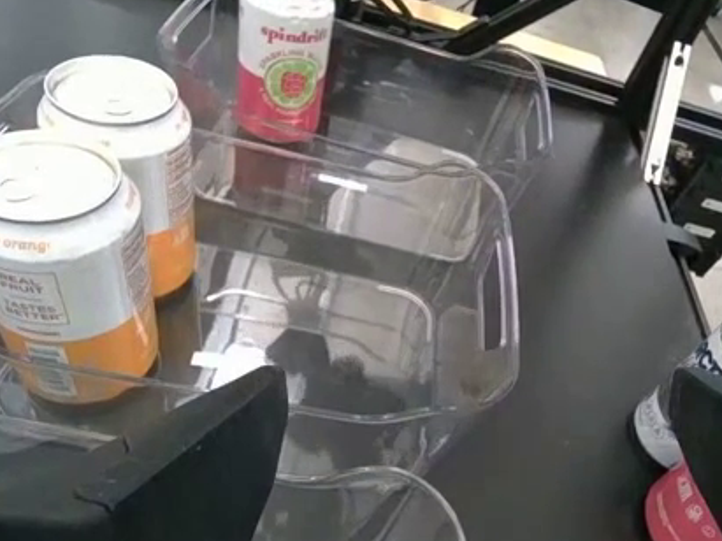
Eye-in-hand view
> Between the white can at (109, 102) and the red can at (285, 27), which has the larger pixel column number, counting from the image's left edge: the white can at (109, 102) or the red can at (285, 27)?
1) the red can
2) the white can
1) the red can
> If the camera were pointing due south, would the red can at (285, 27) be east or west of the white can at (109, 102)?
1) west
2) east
1) west
